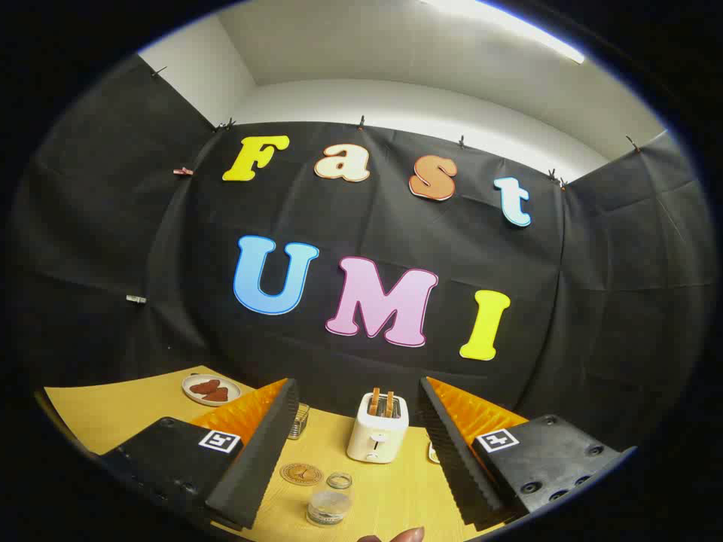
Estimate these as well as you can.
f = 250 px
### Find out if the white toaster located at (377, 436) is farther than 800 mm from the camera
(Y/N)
N.

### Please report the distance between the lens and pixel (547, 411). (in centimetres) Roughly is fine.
It's about 66 cm away.

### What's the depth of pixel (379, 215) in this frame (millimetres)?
The depth is 883 mm.

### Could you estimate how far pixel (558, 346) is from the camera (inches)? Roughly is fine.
Its depth is about 29 in.

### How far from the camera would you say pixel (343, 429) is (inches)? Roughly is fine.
The depth is 23 in.

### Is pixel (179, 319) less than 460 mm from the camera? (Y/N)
N.

